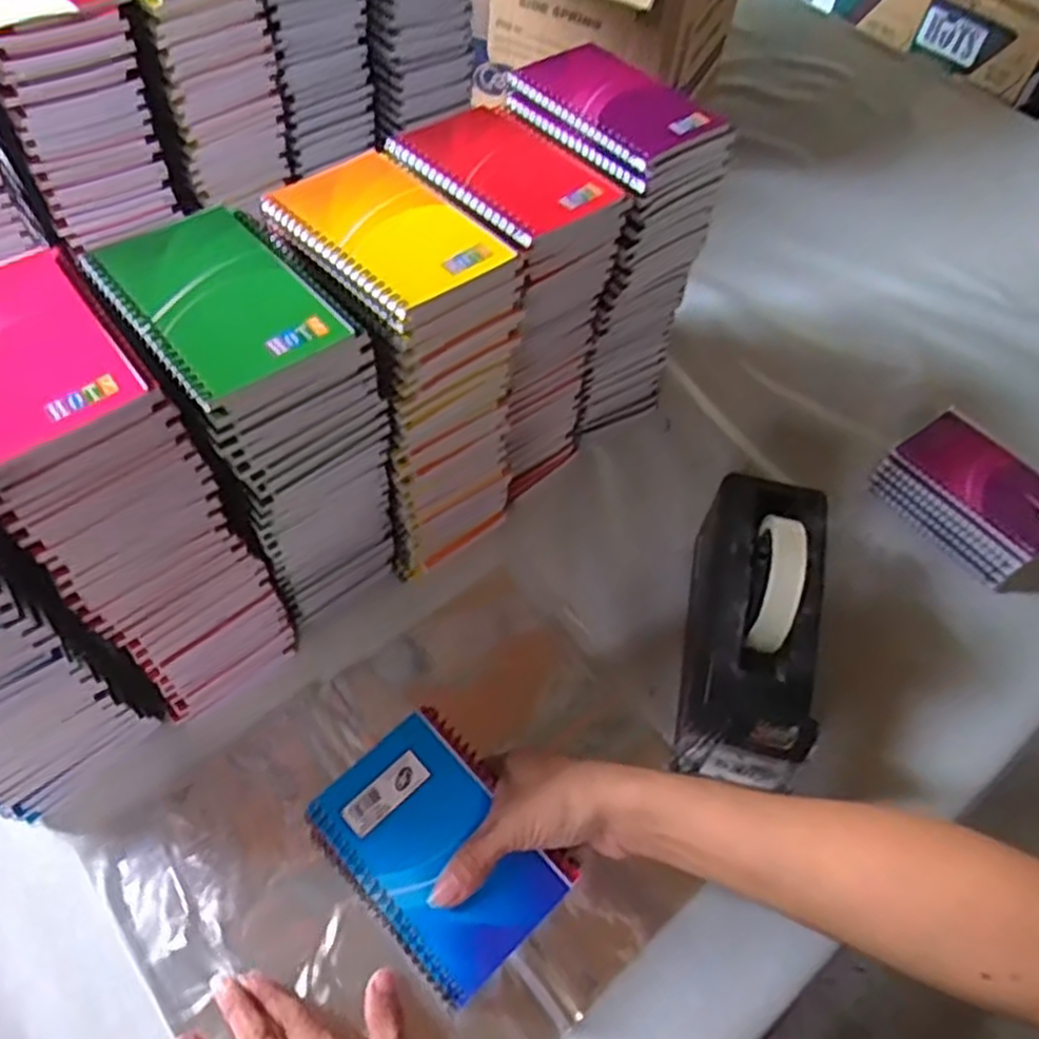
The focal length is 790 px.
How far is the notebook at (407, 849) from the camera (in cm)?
43.1
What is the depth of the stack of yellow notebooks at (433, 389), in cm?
53.5
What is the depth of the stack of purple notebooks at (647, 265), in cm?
61.5
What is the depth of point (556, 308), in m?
0.531
